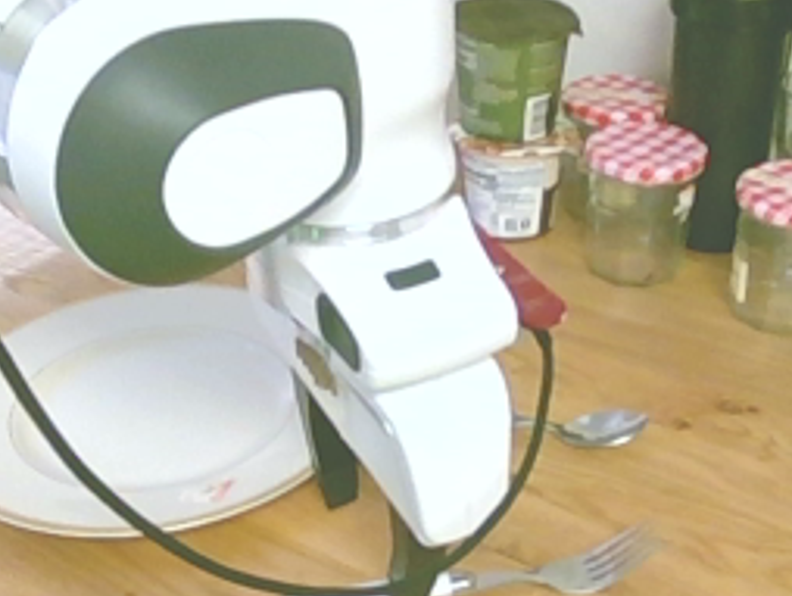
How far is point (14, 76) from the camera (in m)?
0.371
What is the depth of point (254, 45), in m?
0.367
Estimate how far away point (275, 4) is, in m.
0.379
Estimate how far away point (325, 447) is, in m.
0.627
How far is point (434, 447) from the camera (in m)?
0.466
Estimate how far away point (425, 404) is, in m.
0.462
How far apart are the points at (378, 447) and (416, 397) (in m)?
0.056
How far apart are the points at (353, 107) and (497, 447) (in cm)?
14.5
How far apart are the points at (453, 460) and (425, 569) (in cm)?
11.2
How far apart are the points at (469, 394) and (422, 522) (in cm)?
5.6
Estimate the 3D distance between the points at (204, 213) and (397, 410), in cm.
11.5
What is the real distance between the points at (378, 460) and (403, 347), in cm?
8.3
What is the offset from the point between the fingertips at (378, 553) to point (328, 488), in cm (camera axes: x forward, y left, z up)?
1.3, 2.7, 3.3
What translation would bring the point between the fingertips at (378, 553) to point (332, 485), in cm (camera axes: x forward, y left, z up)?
1.3, 2.5, 3.5
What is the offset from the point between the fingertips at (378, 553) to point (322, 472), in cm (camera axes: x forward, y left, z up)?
0.6, 2.9, 4.2
